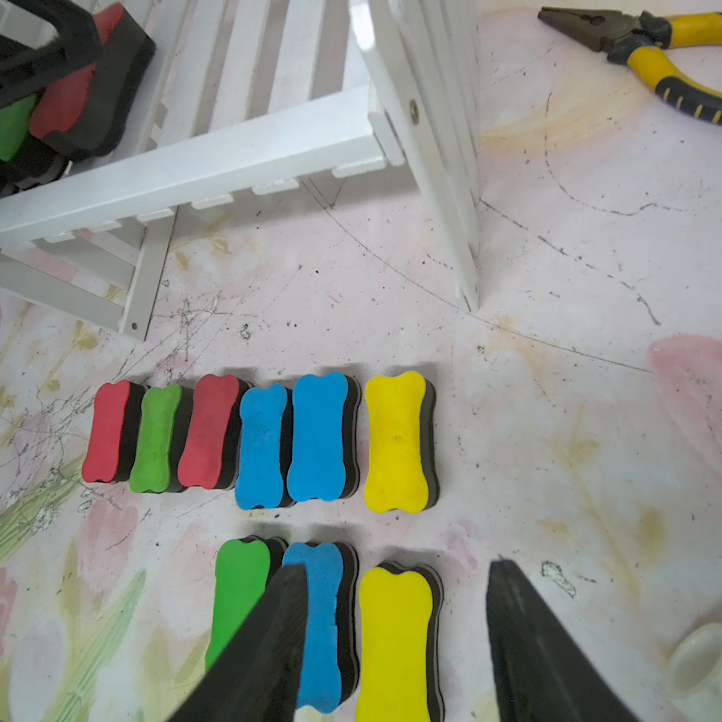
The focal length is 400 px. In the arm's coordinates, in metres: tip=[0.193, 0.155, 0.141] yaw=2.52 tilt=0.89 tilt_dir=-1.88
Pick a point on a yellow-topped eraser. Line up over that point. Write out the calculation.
Yellow-topped eraser: pixel (400, 399)
Where the gripper would land: (484, 551)
Error right in the image ~ -0.037 m
Error up in the image ~ 0.073 m
Image right, in the arm's axes = (cos(yaw), sin(yaw)) = (cos(2.52), sin(2.52)) = (-0.813, 0.582)
Image up, in the arm's axes = (-sin(yaw), cos(yaw)) = (-0.582, -0.813)
Move = error right * image right + error up * image up = -0.037 * (-0.813, 0.582) + 0.073 * (-0.582, -0.813) = (-0.012, -0.081) m
Target = tip + move = (0.193, 0.155) + (-0.012, -0.081) = (0.181, 0.074) m
Distance to move = sqrt((-0.012)**2 + (-0.081)**2) = 0.082 m
Lined up before the move (within 0.02 m)? 0.082 >= 0.02, so no
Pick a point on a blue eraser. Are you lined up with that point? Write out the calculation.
Blue eraser: pixel (323, 470)
Where the gripper would land: (484, 551)
Error right in the image ~ -0.085 m
Error up in the image ~ 0.038 m
Image right, in the arm's axes = (cos(yaw), sin(yaw)) = (cos(2.52), sin(2.52)) = (-0.813, 0.582)
Image up, in the arm's axes = (-sin(yaw), cos(yaw)) = (-0.582, -0.813)
Move = error right * image right + error up * image up = -0.085 * (-0.813, 0.582) + 0.038 * (-0.582, -0.813) = (0.047, -0.080) m
Target = tip + move = (0.193, 0.155) + (0.047, -0.080) = (0.240, 0.075) m
Distance to move = sqrt(0.047**2 + (-0.080)**2) = 0.093 m
Lined up (within 0.02 m)? 0.093 >= 0.02, so no
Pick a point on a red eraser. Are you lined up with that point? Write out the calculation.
Red eraser: pixel (207, 464)
Where the gripper would land: (484, 551)
Error right in the image ~ -0.173 m
Error up in the image ~ 0.044 m
Image right, in the arm's axes = (cos(yaw), sin(yaw)) = (cos(2.52), sin(2.52)) = (-0.813, 0.582)
Image up, in the arm's axes = (-sin(yaw), cos(yaw)) = (-0.582, -0.813)
Move = error right * image right + error up * image up = -0.173 * (-0.813, 0.582) + 0.044 * (-0.582, -0.813) = (0.115, -0.136) m
Target = tip + move = (0.193, 0.155) + (0.115, -0.136) = (0.308, 0.019) m
Distance to move = sqrt(0.115**2 + (-0.136)**2) = 0.178 m
Lined up (within 0.02 m)? 0.178 >= 0.02, so no
